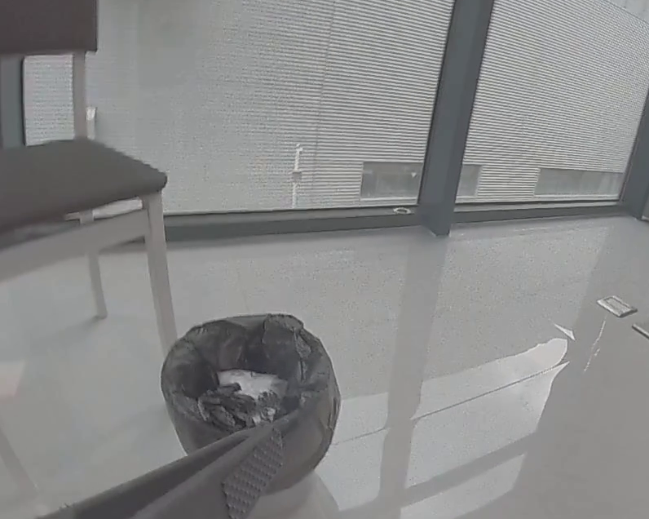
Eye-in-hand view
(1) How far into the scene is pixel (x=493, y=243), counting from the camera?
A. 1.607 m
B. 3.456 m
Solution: A
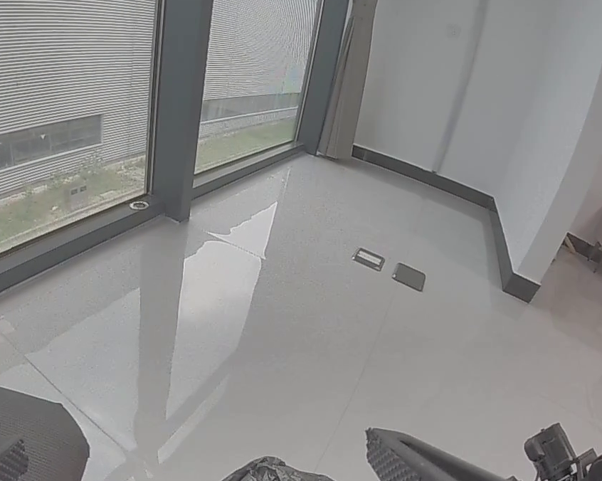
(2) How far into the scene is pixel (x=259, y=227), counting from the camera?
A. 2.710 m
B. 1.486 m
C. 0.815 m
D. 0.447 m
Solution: B
